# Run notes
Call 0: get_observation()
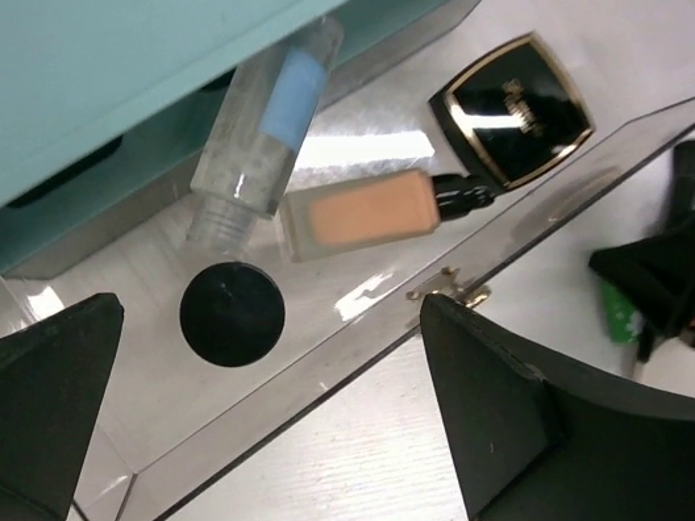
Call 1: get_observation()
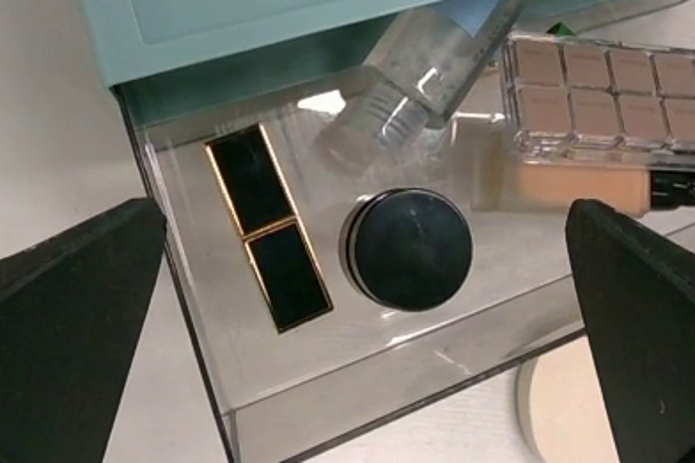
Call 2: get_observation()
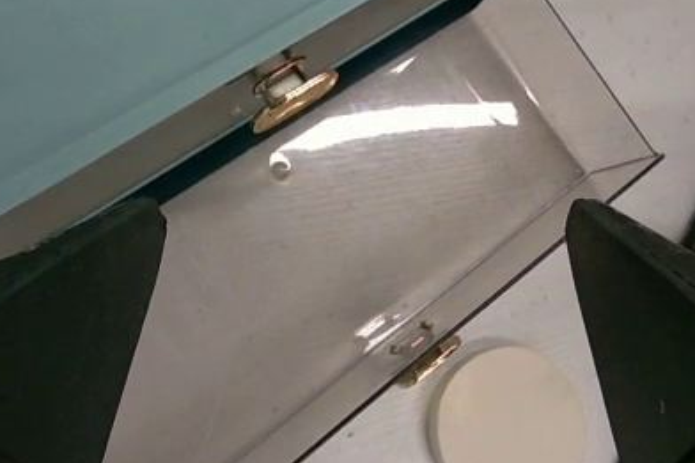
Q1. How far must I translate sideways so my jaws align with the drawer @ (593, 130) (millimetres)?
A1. right: 129 mm

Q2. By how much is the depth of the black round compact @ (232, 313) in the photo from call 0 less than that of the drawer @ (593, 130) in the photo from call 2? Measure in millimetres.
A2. 224 mm

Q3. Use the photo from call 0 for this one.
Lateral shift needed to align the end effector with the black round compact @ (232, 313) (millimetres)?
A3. left: 22 mm

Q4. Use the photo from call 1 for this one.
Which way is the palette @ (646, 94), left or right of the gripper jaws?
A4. right

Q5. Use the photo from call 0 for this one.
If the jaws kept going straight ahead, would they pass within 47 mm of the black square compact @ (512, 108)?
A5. no

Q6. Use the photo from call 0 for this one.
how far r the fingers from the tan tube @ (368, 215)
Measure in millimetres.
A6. approximately 97 mm

